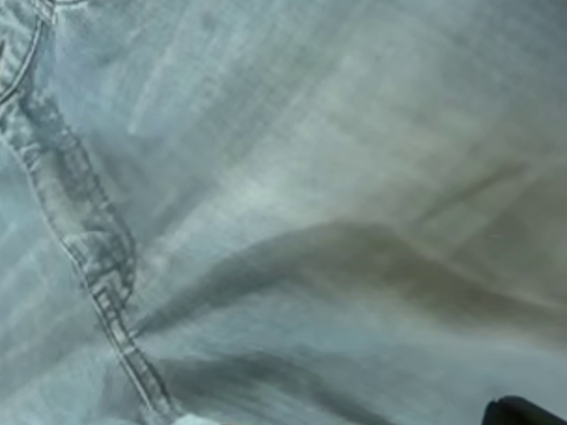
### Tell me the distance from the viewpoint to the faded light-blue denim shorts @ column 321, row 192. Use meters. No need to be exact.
0.29 meters.

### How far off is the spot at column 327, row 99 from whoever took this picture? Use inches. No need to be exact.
11 inches.

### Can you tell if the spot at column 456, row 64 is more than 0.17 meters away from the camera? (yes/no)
Yes.

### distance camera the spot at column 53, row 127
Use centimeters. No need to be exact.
32 centimeters.

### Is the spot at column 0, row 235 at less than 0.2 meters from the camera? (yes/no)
No.

